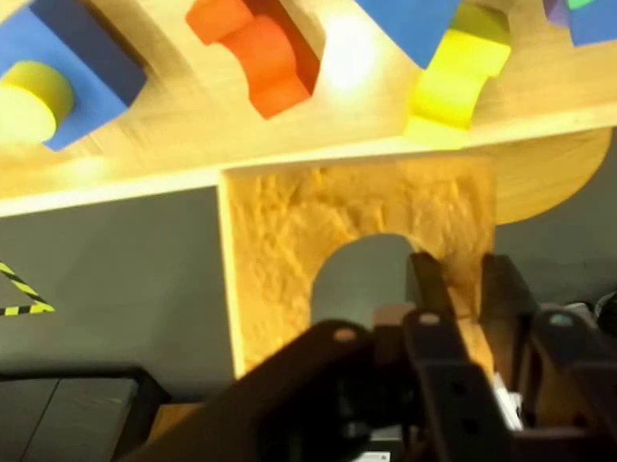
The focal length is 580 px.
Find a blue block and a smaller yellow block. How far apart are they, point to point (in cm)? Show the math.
Blue block: at (49, 34), depth ≈ 32.9 cm
Smaller yellow block: at (31, 99), depth ≈ 33.7 cm
Difference in the image plane ≈ 3.8 cm
Depth difference = 33.7 - 32.9 = 0.8 cm
Total distance = sqrt(difference in the image plane^2 + depth difference^2) = sqrt(3.8^2 + 0.8^2) = 3.9 cm
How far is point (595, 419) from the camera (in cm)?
9.0
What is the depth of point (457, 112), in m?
0.344
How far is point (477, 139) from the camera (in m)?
0.399
